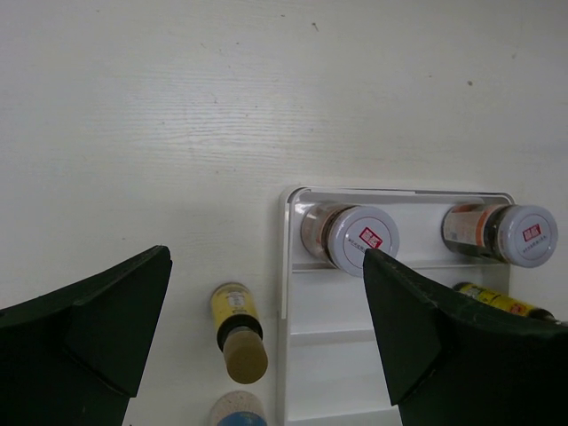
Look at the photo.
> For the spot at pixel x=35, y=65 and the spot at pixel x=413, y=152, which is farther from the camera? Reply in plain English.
The spot at pixel x=413, y=152 is deeper.
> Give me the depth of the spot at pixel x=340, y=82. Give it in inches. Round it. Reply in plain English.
15 inches or so.
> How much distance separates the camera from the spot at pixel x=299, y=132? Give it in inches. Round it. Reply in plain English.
Approximately 15 inches.
